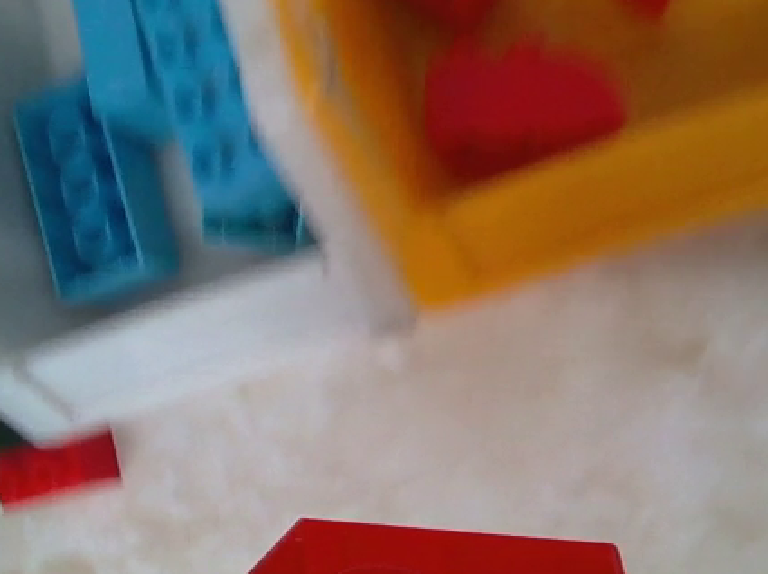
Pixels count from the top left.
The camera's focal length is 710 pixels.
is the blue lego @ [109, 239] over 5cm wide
no

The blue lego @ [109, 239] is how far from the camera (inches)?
about 8.2in

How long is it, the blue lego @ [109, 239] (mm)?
about 66mm

